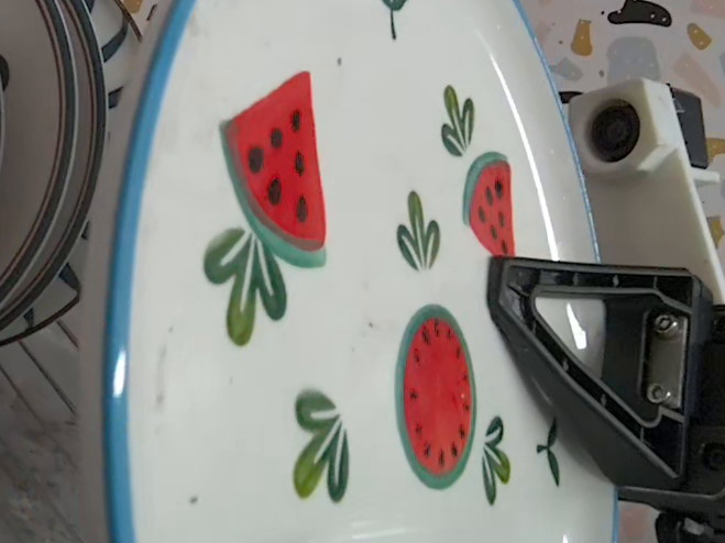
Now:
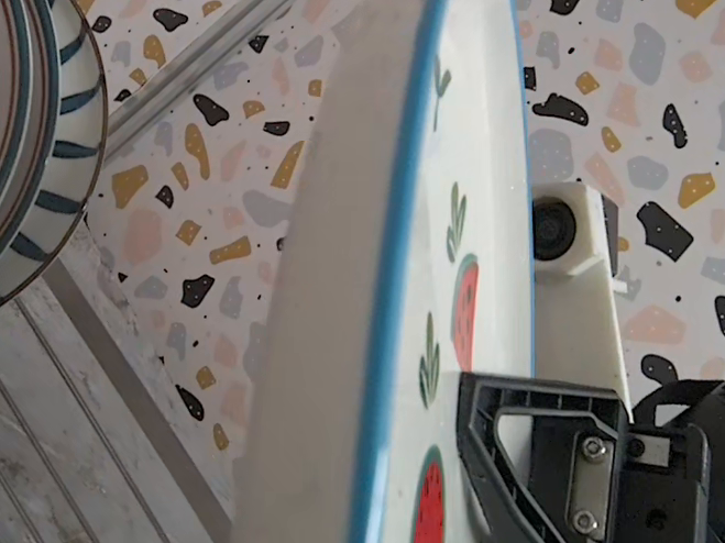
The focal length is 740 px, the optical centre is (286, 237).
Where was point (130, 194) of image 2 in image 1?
hidden
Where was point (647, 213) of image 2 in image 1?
out of view
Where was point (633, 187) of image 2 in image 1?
out of view
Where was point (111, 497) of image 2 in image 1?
hidden
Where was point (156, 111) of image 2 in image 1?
hidden
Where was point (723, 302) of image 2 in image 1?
out of view
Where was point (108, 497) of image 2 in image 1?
hidden
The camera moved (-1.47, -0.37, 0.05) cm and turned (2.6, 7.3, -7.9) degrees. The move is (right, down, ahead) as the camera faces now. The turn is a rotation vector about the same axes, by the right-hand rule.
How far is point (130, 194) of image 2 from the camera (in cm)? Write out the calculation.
In image 1: hidden, so can't triangulate
Estimated depth ≈ 88.2 cm
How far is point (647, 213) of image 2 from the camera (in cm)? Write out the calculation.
In image 1: out of view, so can't triangulate
Estimated depth ≈ 75.5 cm
